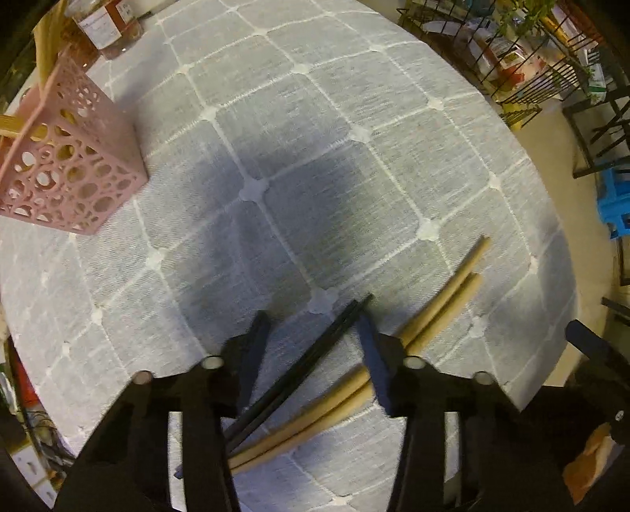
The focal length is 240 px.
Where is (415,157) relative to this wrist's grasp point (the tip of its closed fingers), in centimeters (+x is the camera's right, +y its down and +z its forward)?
(6.3, -9.7, 0.2)

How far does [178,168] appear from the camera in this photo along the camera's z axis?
12.8 centimetres

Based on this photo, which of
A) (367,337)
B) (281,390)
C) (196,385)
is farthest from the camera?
(281,390)

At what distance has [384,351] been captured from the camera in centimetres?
8.3

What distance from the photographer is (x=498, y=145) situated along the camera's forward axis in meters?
0.135

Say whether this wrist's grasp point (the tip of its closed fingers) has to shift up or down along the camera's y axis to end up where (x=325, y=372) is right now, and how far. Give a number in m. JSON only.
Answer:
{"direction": "down", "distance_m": 0.028}

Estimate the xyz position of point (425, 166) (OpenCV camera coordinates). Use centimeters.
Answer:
(6.9, -5.7, 13.2)

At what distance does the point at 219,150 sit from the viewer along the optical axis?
0.129 m

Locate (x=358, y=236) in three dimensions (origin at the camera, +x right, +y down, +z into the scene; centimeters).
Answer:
(2.4, -1.2, 12.8)

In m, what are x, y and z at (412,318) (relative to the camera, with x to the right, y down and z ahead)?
(0.055, 0.034, 0.125)

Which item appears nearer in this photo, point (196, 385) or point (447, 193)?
point (196, 385)

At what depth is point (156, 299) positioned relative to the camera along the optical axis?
12.1cm

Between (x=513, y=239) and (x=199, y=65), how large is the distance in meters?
0.274

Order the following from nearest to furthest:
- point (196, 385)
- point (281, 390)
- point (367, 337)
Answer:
1. point (196, 385)
2. point (367, 337)
3. point (281, 390)

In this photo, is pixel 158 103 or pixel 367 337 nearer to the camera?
pixel 367 337

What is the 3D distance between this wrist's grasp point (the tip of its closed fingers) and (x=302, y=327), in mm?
9

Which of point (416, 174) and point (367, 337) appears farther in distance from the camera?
point (416, 174)

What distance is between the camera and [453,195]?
13.0cm

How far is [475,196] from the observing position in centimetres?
13.1

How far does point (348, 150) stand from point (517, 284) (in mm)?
149

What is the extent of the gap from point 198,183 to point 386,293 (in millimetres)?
125

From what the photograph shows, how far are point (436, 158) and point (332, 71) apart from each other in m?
0.096

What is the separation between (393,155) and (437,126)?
0.155ft

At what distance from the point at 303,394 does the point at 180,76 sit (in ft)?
0.809

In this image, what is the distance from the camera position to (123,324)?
4.65 inches

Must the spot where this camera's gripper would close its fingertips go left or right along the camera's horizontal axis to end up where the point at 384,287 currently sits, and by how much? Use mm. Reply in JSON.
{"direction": "right", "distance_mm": 37}

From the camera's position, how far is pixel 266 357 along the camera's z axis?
0.122 m
